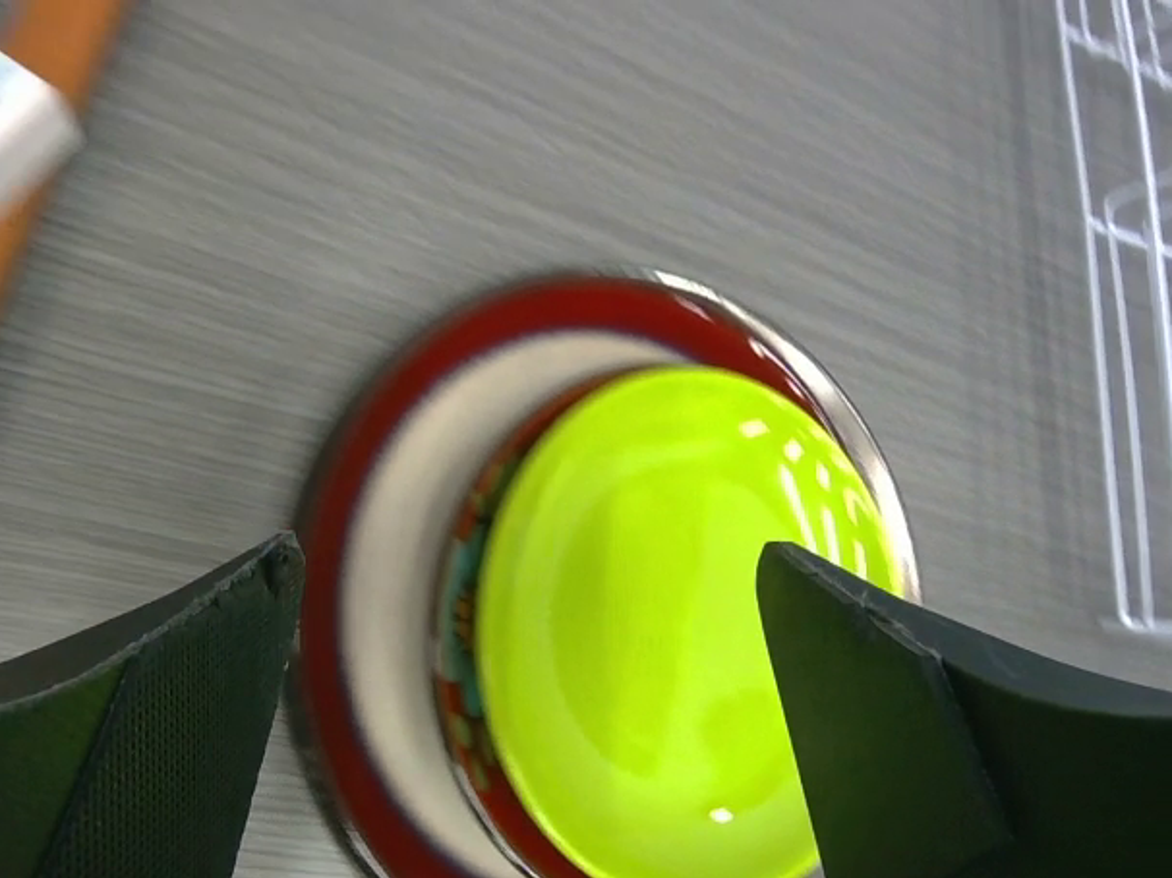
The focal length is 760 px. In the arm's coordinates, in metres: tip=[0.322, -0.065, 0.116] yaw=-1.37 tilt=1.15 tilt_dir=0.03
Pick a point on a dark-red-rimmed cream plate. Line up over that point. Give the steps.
Dark-red-rimmed cream plate: pixel (401, 463)
Going straight down, the gripper lands at: (466, 584)
Offset right in the picture ~ -0.017 m
Offset up in the picture ~ 0.034 m
Picture right, in the arm's axes = (cos(yaw), sin(yaw)) = (cos(-1.37), sin(-1.37)) = (0.199, -0.980)
Picture up, in the arm's axes = (-sin(yaw), cos(yaw)) = (0.980, 0.199)
Move = offset right * picture right + offset up * picture up = -0.017 * (0.199, -0.980) + 0.034 * (0.980, 0.199) = (0.030, 0.023) m
New position = tip + move = (0.322, -0.065) + (0.030, 0.023) = (0.352, -0.042) m
Distance to move = sqrt(0.030**2 + 0.023**2) = 0.038 m
Lined up before the move (within 0.02 m)? 0.038 >= 0.02, so no
